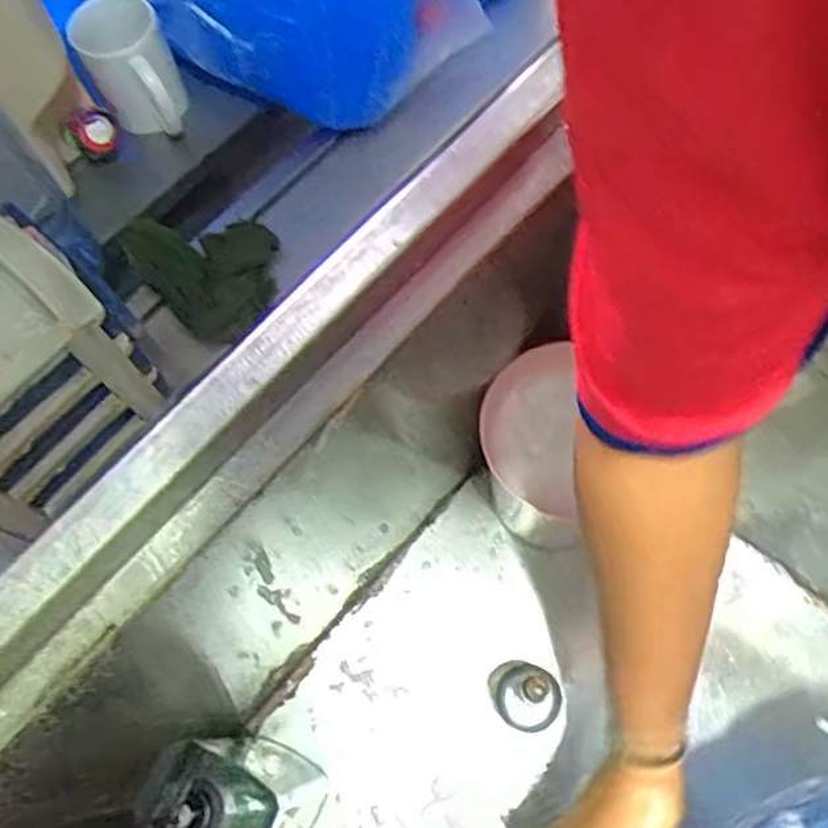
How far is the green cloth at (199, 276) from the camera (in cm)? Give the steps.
Edges: (117, 243), (280, 243)
Physical size ≈ 14.3 cm
Apparent size = 280 - 117 = 163 px
Focal length ≈ 750 px
Depth = focal length × physical size / apparent size = 750 × 14.3 / 163 = 65.8 cm
